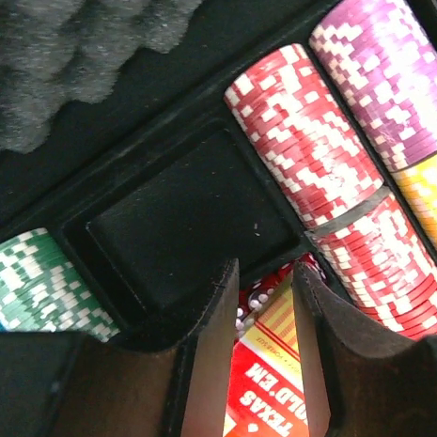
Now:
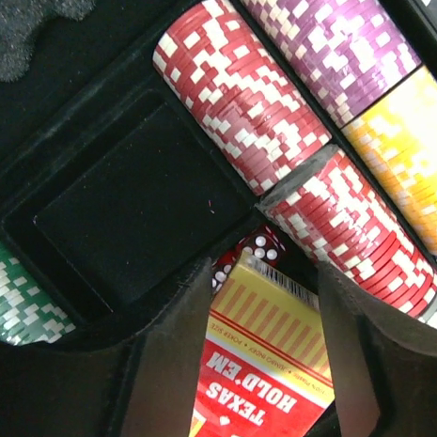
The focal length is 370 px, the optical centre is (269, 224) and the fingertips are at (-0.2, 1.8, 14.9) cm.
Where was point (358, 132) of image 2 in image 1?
[410, 179]
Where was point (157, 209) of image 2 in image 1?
[205, 227]
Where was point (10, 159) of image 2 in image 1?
[83, 173]
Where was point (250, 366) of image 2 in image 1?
[286, 380]
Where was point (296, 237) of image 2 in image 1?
[338, 267]
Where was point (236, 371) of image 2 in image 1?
[272, 384]
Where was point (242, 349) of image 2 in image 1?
[282, 363]
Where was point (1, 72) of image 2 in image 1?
[87, 95]
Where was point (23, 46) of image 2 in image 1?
[112, 74]
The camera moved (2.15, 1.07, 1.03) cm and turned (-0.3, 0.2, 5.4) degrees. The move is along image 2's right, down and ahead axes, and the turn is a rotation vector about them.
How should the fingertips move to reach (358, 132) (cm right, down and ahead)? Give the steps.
In image 1: (410, 179)
Lens distortion: small
With the camera's turn undone = (410, 179) rotated by (0.3, -0.2, -5.4) degrees = (404, 164)
Shift in x = 404 - 358 = 46 px
Pixels from centre = 404 - 269 = 135 px
Depth = (focal length * move right - pixels from centre * move ahead) / shift = (370 * 2.15 - 135 * 1.03) / 46 = (795.5 - 139.05) / 46 = 656.45 / 46 = 14.3 cm
Right of the camera = (x - centre x) * depth / focal length = (358 - 269) * 14.3 / 370 = 3.4 cm
Down from the camera = (y - centre y) * depth / focal length = (132 - 224) * 14.3 / 370 = -3.6 cm
Offset = (right, down, depth) - fingertips = (3.4, -3.6, 14.3) - (-0.2, 1.8, 14.9) = (3.6, -5.4, -0.6) cm
Is that point where the fingertips would close? no
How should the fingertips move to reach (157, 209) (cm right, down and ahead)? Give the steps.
In image 1: (205, 227)
Lens distortion: small
With the camera's turn undone = (205, 227) rotated by (0.3, -0.2, -5.4) degrees = (204, 231)
Shift in x = 204 - 157 = 47 px
Pixels from centre = 204 - 269 = -65 px
Depth = (focal length * move right - pixels from centre * move ahead) / shift = (370 * 2.15 - (-65) * 1.03) / 47 = (795.5 - (-66.95)) / 47 = 862.45 / 47 = 18.4 cm
Right of the camera = (x - centre x) * depth / focal length = (157 - 269) * 18.4 / 370 = -5.6 cm
Down from the camera = (y - centre y) * depth / focal length = (209 - 224) * 18.4 / 370 = -0.7 cm
Offset = (right, down, depth) - fingertips = (-5.6, -0.7, 18.4) - (-0.2, 1.8, 14.9) = (-5.4, -2.5, 3.5) cm
Is that point where the fingertips would close? no
